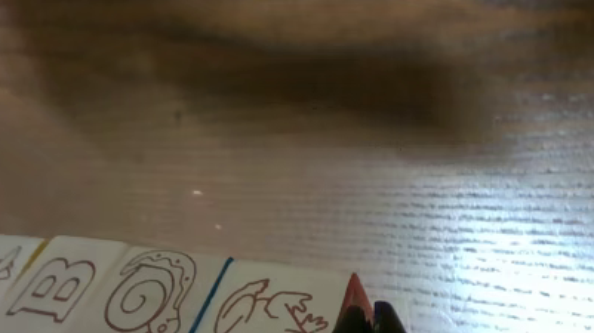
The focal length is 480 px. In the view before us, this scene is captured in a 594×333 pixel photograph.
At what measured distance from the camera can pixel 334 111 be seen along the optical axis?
168mm

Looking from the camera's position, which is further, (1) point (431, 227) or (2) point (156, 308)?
(1) point (431, 227)

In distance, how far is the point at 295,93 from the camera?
176 mm

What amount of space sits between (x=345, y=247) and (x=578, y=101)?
96 millimetres

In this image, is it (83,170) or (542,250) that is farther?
(83,170)

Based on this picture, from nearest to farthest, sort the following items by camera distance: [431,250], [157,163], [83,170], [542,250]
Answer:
[542,250] → [431,250] → [157,163] → [83,170]

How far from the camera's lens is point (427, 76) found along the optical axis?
145 millimetres

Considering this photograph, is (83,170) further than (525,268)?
Yes

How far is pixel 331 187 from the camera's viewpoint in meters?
0.178

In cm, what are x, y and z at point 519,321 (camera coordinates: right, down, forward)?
(7.3, 5.1, 15.0)

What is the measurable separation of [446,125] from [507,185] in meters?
0.026

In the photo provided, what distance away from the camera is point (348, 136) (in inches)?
6.59

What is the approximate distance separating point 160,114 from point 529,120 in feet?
0.507

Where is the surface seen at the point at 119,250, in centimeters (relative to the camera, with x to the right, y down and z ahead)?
(-4.7, 2.3, 13.5)

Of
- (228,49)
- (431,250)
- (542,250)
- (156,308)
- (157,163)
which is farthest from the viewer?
(157,163)

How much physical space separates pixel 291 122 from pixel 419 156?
51 mm

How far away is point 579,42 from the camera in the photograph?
0.389 ft

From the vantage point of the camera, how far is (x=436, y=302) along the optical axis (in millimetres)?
166

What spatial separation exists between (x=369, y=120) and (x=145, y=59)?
0.109 meters

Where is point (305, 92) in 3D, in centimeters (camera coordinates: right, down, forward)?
(0.4, -2.6, 17.3)

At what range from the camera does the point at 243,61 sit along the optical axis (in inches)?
7.30

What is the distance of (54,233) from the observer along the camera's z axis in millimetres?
304

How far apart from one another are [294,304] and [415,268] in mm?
78
